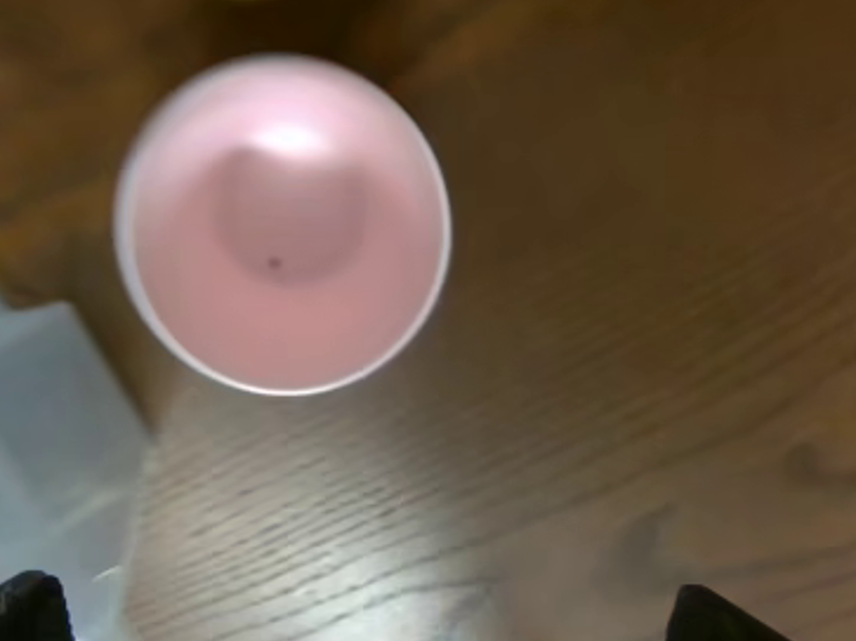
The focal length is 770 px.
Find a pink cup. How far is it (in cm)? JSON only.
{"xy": [281, 192], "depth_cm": 25.4}
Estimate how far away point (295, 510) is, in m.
0.283
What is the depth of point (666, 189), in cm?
26.2
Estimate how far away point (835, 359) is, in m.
0.282
